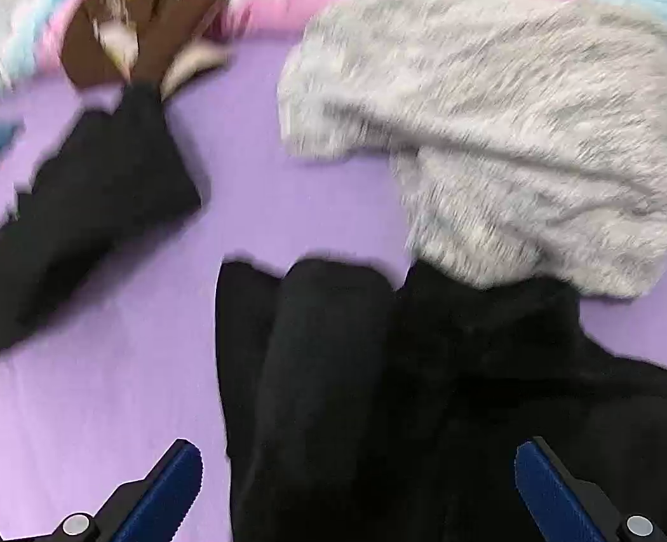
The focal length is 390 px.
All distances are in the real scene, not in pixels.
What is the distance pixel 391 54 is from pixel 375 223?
0.583ft

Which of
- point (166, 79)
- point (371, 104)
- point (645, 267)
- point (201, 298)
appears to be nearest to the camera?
point (645, 267)

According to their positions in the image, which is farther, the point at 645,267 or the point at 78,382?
the point at 78,382

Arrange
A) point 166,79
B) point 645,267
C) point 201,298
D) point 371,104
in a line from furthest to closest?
1. point 166,79
2. point 201,298
3. point 371,104
4. point 645,267

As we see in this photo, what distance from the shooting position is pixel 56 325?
44.4 centimetres

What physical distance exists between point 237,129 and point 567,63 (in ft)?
1.315

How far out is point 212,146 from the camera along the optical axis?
493 millimetres

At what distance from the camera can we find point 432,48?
31.4 cm

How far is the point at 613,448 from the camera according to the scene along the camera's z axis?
226mm

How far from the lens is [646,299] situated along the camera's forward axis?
29.0 centimetres

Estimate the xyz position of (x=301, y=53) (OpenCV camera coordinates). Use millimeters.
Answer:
(-38, -244, 388)

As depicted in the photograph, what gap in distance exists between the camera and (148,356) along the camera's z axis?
406 millimetres

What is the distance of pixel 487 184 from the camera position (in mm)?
285

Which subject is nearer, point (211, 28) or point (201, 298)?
point (201, 298)

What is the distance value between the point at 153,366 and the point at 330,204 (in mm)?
267

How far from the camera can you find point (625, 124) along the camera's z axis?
225 millimetres

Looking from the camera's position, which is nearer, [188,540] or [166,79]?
[188,540]

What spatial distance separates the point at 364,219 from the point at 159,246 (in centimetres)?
25.6

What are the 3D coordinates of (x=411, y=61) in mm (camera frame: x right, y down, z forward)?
(67, -196, 320)

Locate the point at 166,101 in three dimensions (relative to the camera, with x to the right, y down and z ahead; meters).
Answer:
(-0.276, -0.290, 0.566)

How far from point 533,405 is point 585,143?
0.676 ft

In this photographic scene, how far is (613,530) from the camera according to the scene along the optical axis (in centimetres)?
5.0

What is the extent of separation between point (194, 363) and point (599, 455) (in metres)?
0.396
